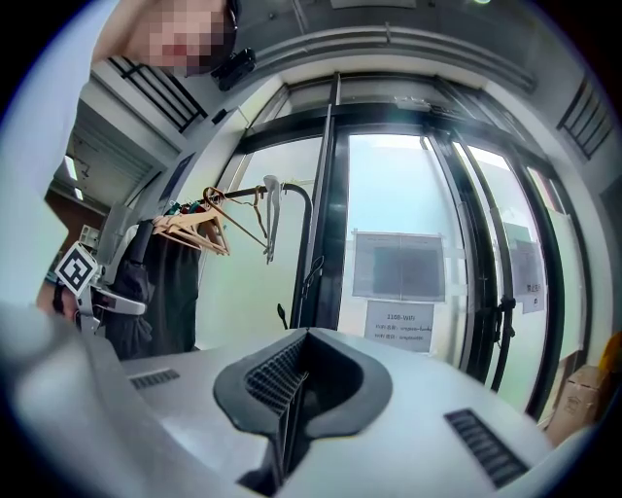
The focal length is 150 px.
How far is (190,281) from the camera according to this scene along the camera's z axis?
0.653m

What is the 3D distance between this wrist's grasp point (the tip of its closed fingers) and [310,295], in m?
0.502

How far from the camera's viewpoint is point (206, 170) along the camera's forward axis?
2.976 feet

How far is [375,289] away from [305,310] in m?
0.305

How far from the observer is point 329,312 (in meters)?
0.600

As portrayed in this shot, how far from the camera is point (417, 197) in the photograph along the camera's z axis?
2.094ft

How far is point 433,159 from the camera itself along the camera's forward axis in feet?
2.191

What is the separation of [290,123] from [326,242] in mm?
1101

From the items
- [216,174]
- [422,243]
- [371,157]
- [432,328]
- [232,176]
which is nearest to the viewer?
[432,328]

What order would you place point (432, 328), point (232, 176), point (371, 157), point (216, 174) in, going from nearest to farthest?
point (432, 328) < point (371, 157) < point (216, 174) < point (232, 176)

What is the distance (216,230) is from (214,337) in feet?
2.221

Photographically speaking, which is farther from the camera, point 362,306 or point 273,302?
point 273,302

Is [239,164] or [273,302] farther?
[239,164]

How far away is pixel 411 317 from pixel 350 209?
57.0cm

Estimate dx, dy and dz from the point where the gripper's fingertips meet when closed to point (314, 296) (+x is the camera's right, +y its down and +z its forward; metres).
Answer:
(0.020, 0.128, 0.494)

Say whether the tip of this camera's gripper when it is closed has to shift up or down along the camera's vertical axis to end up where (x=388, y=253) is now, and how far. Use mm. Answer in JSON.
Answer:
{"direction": "up", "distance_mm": 51}

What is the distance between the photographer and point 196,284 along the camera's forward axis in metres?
0.695

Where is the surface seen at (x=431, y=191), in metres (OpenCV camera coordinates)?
(0.647, -0.331, 0.625)

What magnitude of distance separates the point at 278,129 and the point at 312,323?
4.767 feet

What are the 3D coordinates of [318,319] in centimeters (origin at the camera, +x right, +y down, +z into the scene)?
(3.0, 28.6, 60.0)

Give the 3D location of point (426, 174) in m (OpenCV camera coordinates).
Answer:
(0.658, -0.449, 0.658)

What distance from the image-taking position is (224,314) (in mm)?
765

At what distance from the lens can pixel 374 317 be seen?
55.1 centimetres

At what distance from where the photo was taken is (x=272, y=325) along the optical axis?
0.666 metres

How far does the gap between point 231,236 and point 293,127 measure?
1011 mm

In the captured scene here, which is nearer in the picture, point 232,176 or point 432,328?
point 432,328

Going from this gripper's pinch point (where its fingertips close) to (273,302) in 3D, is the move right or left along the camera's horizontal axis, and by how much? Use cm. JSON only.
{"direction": "left", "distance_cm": 18.0}
